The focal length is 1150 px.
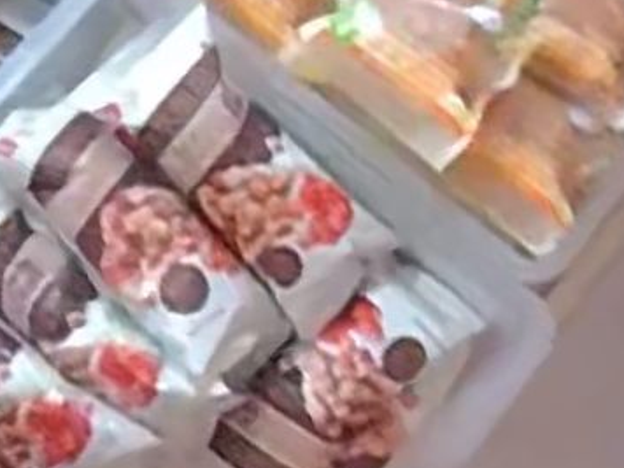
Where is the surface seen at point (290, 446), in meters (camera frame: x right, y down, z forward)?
(-0.011, 0.106, 0.575)

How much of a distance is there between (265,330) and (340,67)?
136mm

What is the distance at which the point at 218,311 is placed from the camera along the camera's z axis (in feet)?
1.767

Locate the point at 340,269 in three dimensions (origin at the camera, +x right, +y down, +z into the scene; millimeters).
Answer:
(14, 17, 566)

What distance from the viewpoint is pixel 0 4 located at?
2.199 feet

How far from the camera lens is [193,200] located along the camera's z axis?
552mm

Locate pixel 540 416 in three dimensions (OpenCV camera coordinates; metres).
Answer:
(0.276, 0.221, 1.414)

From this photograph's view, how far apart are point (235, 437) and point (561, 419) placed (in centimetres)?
90.4

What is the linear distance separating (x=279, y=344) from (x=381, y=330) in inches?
2.03

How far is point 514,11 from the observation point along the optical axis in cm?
57.9

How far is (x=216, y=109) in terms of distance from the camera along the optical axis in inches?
21.30

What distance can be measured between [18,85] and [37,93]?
1.1 centimetres

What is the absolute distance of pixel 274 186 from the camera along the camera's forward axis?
1.797ft

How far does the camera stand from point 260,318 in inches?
22.17

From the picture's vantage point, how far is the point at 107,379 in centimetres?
55.4

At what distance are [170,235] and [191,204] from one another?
2.1 centimetres

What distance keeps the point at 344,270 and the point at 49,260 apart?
14.4 centimetres

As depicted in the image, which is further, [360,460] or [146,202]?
[360,460]

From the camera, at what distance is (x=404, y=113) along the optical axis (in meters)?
0.573

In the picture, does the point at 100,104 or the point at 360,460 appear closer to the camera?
the point at 100,104
